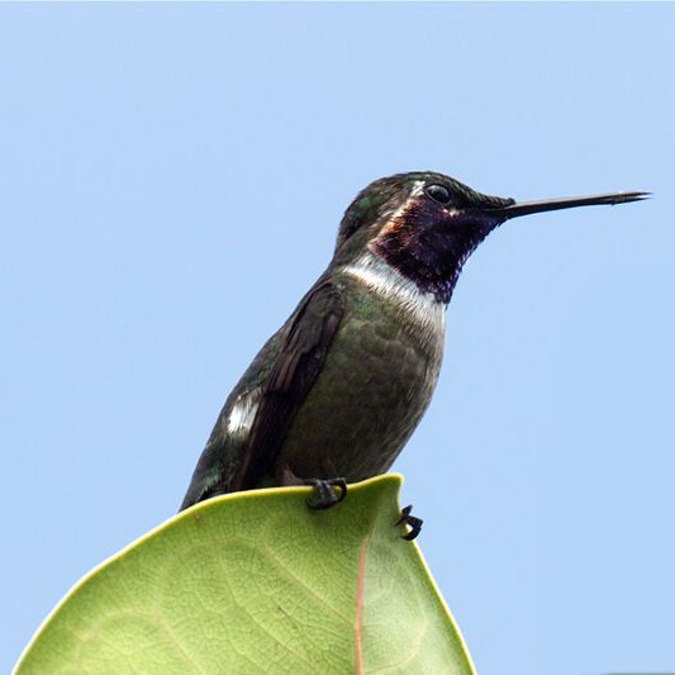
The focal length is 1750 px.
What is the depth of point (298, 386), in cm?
17.5
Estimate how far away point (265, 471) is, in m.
0.17
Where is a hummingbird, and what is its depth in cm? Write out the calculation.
Position in the image: (360, 342)
Endpoints: (189, 505), (474, 190)
Apparent span = sqrt((474 - 189)^2 + (505 - 190)^2) = 425 px
True span: about 4.3 cm
Distance = focal length * true span / apparent span = 1750 * 4.3 / 425 = 17.7 cm
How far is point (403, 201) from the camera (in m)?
0.19
